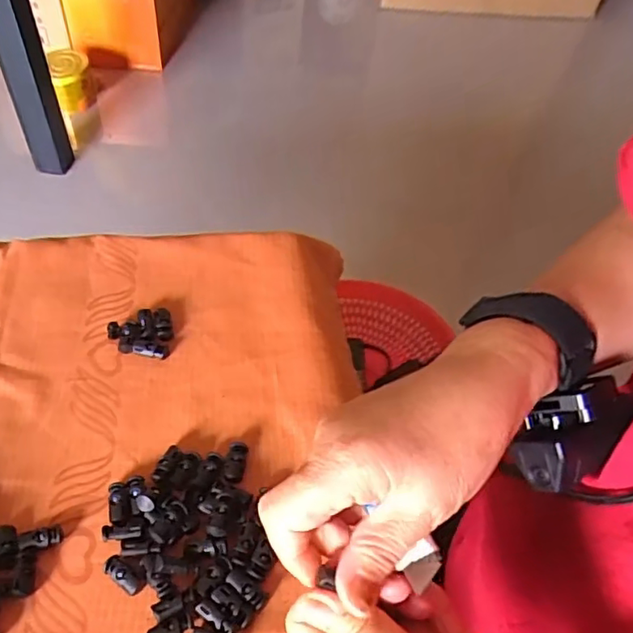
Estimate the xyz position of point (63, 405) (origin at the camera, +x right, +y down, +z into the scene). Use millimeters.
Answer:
(-191, 67, 408)

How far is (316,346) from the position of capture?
0.46 m

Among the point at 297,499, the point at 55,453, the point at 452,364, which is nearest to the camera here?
the point at 297,499

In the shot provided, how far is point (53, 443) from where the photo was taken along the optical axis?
384 millimetres

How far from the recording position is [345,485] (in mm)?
248

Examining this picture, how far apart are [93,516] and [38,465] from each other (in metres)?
0.06

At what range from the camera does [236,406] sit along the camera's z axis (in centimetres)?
41.7

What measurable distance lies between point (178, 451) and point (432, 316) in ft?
1.54

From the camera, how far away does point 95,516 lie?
350 mm

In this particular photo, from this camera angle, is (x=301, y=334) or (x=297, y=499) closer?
(x=297, y=499)

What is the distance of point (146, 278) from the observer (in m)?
0.50

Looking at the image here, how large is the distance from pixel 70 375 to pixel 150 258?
0.14 metres

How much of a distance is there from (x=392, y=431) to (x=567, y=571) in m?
0.16

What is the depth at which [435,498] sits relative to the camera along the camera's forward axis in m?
0.26

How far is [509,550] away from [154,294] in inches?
12.92

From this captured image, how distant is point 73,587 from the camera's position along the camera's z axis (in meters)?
0.32

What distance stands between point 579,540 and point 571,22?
220.9 centimetres

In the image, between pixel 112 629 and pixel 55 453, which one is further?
pixel 55 453

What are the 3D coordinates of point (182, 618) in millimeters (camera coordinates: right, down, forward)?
(-76, 175, 304)

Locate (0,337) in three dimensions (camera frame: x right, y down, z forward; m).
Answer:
(-0.259, 0.016, 0.443)

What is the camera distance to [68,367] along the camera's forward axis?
431 millimetres

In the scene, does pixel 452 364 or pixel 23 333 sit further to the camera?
pixel 23 333

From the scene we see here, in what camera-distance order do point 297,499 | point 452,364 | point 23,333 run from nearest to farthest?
1. point 297,499
2. point 452,364
3. point 23,333
